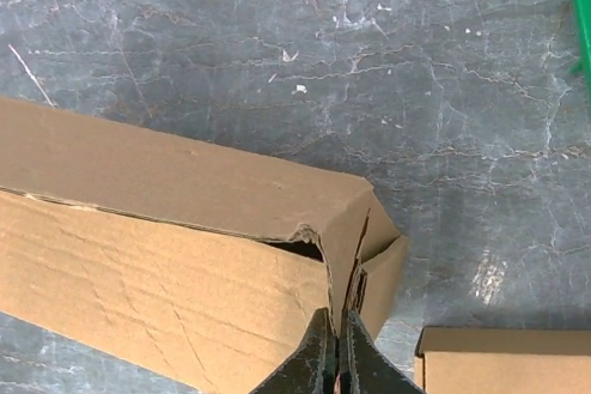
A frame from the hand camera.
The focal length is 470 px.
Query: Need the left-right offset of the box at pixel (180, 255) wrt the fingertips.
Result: 5.5 centimetres left
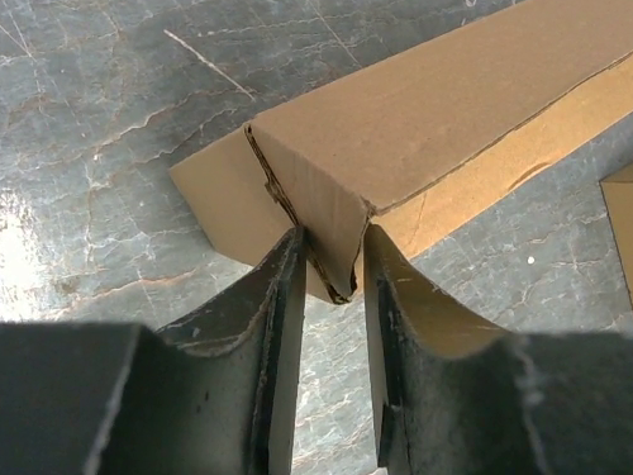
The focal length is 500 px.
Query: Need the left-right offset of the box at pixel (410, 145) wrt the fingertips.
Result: 2.3 centimetres right
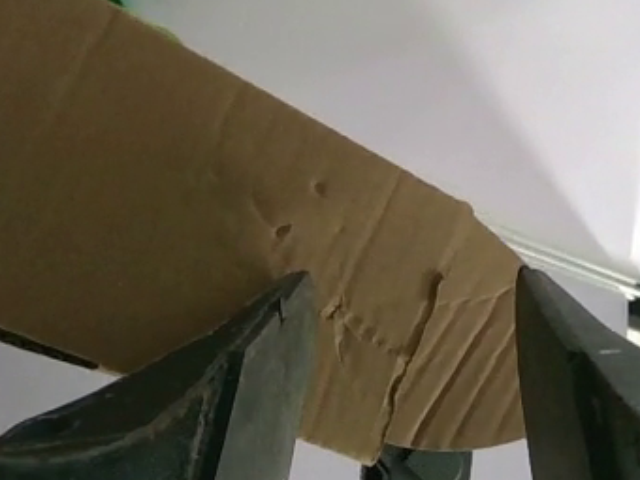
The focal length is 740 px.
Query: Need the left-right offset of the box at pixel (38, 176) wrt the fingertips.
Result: 6.5 centimetres left
